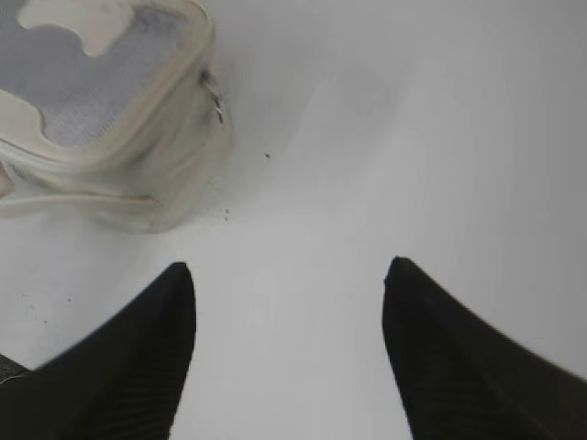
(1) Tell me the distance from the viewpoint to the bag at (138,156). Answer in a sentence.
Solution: The camera sees the bag at (138,156) at a depth of 27.6 cm.
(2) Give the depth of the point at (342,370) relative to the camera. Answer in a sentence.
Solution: The estimated depth of the point at (342,370) from the camera is 35.4 cm.
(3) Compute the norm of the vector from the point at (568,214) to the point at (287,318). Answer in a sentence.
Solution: The direct distance between the point at (568,214) and the point at (287,318) works out to 25.7 cm.
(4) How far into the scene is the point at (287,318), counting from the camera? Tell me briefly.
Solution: The camera depth at the point at (287,318) is 36.6 cm.
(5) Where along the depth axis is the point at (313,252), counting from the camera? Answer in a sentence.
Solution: The camera sees the point at (313,252) at a depth of 38.1 cm.
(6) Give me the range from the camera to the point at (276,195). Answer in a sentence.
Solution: Judging by eye, the point at (276,195) is 39.7 cm from the camera.
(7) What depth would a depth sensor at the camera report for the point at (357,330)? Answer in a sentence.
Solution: From where the picture was taken, the point at (357,330) is about 36.3 cm away.
